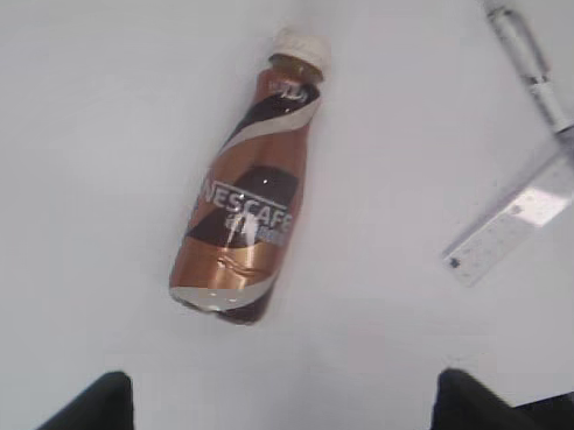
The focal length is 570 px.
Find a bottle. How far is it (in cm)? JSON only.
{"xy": [230, 256], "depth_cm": 29.8}
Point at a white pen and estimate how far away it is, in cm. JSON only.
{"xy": [508, 22], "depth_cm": 34.6}
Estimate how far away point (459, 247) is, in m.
0.361
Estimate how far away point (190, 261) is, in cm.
30.4
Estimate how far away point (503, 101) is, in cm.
35.6
